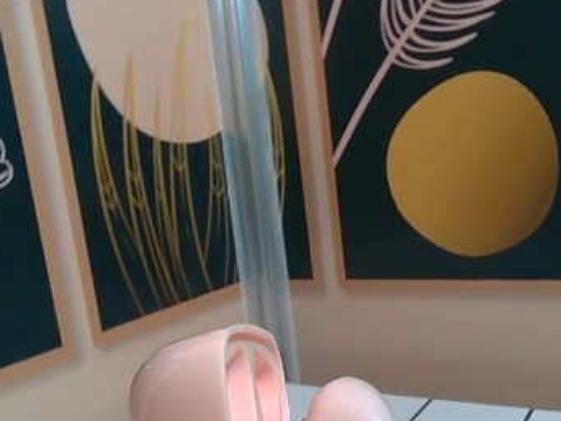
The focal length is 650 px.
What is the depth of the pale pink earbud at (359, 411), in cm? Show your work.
Actual size ≈ 1.1 cm
Opposite edges: (309, 411), (390, 411)
Size in pixels = 390 - 309 = 81 px
Depth = focal length * actual size / size in pixels = 650 * 1.1 / 81 = 8.8 cm
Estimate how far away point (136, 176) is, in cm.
61.8
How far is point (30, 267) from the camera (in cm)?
51.8
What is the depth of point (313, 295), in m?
0.768
